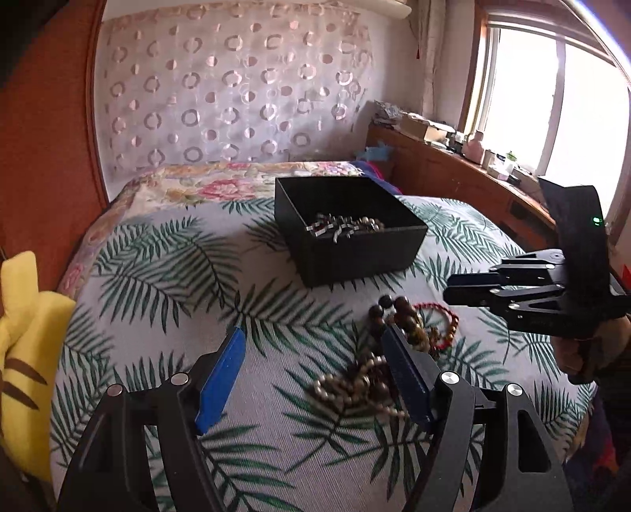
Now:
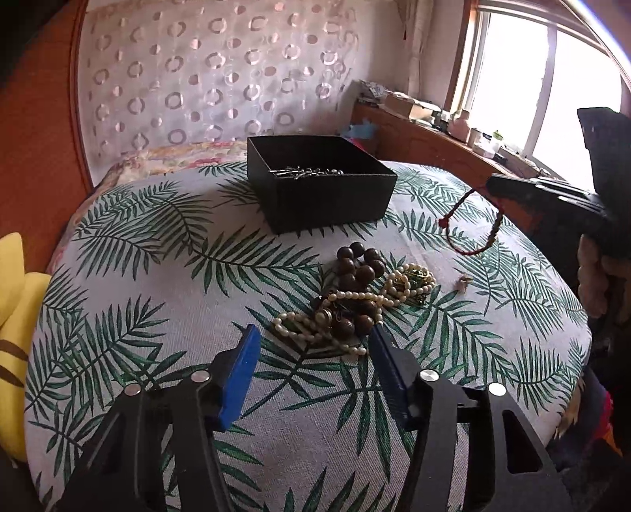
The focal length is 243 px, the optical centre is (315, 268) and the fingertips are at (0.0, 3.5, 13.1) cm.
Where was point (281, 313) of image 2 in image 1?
[319, 375]
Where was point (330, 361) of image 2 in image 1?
[365, 420]
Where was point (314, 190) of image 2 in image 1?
[348, 245]
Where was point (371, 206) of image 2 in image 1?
[401, 257]
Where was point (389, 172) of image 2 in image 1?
[418, 221]
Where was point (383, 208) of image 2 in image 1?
[412, 258]
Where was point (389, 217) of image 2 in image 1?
[417, 264]
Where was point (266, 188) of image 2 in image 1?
[297, 237]
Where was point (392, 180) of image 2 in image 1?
[422, 232]
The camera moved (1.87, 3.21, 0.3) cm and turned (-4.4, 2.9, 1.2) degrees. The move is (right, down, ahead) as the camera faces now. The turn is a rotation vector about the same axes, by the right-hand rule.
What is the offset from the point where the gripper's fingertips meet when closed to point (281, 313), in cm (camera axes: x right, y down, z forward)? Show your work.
Same point in image 1: (319, 375)
Lens distortion: too large to triangulate
Depth by eye ≈ 15.8 cm
Right of the camera = (x − centre x) × depth / focal length = (281 − 315) × 15.8 / 243 = -2.2 cm
Down from the camera = (y − centre y) × depth / focal length = (313 − 268) × 15.8 / 243 = 2.9 cm
From the fingertips = (right, down, depth) − fingertips = (-2.2, 2.9, 15.8) − (0.0, 3.5, 13.1) = (-2.2, -0.6, 2.7) cm
Would closing now pinch that exact spot? no
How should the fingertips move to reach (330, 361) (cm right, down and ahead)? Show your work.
Same point in image 1: (365, 420)
Lens distortion: too large to triangulate
Depth by eye ≈ 14.0 cm
Right of the camera ≈ 0.9 cm
Down from the camera ≈ 5.7 cm
From the fingertips = (right, down, depth) − fingertips = (0.9, 5.7, 14.0) − (0.0, 3.5, 13.1) = (0.9, 2.2, 0.9) cm
Would closing now pinch that exact spot? no
